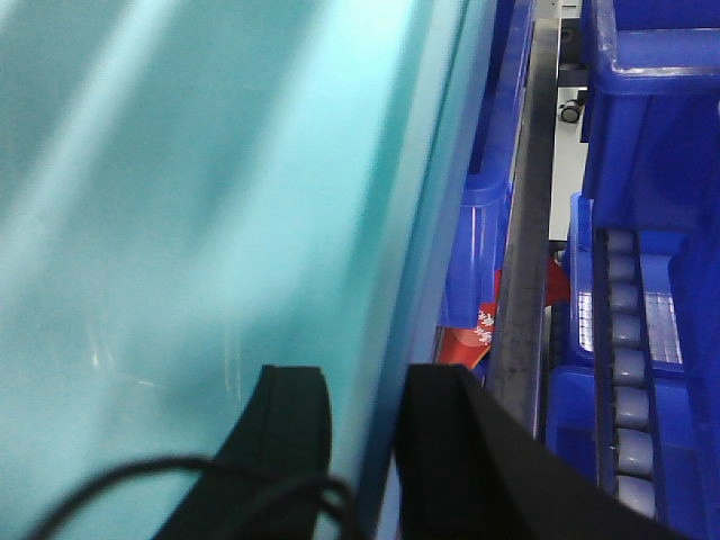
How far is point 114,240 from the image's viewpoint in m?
0.231

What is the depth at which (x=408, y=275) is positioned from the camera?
142mm

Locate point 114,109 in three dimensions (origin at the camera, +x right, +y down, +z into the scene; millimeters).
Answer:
(-109, -63, 248)

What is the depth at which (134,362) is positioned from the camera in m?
0.215

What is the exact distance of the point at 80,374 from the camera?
0.702 feet

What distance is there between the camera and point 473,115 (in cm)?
20.2

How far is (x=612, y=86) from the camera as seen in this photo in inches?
16.44

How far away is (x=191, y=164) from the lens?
9.45 inches

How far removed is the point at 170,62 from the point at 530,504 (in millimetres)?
243

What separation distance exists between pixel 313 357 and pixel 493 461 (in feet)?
0.470

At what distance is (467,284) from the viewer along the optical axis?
0.433 metres

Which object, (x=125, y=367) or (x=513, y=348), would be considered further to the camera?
(x=513, y=348)

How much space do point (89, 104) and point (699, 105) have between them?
394mm

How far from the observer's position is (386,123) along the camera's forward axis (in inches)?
9.54

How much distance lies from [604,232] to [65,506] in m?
0.502

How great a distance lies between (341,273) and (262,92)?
0.094 meters

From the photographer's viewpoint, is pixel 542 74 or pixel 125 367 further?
pixel 542 74

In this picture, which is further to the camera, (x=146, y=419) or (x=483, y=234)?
(x=483, y=234)

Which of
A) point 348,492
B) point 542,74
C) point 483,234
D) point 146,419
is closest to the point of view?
point 348,492

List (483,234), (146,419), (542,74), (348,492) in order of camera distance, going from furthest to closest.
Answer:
(542,74)
(483,234)
(146,419)
(348,492)

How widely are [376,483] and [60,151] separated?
209 mm

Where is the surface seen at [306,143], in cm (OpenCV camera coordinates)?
(-2.3, -4.8, 24.5)

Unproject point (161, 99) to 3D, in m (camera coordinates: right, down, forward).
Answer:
(-0.088, -0.068, 0.250)
